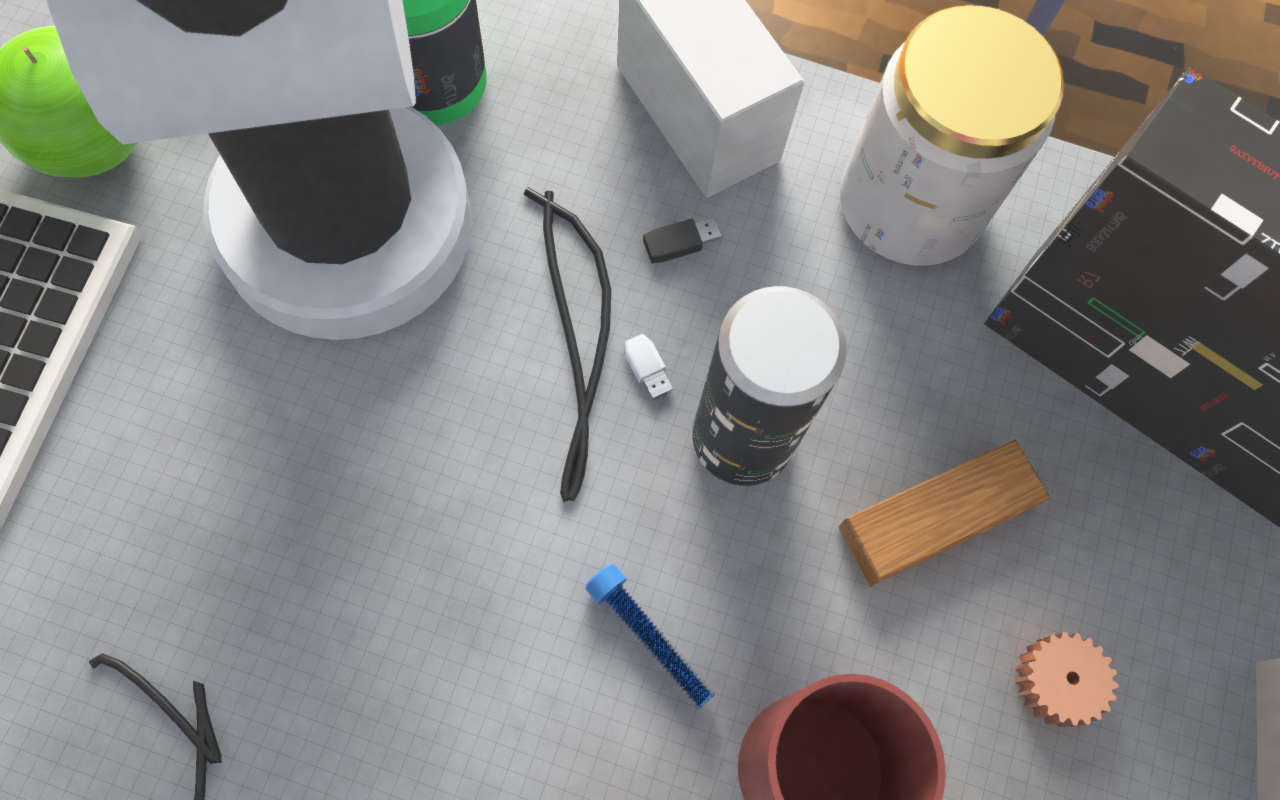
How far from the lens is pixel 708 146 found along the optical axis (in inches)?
23.11

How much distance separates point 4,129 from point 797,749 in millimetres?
498

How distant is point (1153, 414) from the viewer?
1.878 ft

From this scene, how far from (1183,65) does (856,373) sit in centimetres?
114.4

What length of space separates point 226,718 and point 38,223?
280 millimetres

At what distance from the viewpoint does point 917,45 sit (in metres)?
0.520

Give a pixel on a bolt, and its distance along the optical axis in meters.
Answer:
(645, 631), 0.534 meters

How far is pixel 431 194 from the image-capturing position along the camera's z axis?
0.583 meters

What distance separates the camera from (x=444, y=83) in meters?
0.604

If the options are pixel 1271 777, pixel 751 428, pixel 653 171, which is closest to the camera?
pixel 751 428

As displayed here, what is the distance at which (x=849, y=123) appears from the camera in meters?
0.649

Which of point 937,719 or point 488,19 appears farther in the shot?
point 488,19

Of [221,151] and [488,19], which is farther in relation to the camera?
[488,19]

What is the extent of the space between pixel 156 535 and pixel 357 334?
0.140m

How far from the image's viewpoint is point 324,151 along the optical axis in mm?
478

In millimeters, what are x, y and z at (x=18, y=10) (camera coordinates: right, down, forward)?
(-362, -227, 651)

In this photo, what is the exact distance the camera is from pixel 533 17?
664mm

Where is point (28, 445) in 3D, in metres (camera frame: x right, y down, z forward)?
(-0.303, 0.023, 0.553)
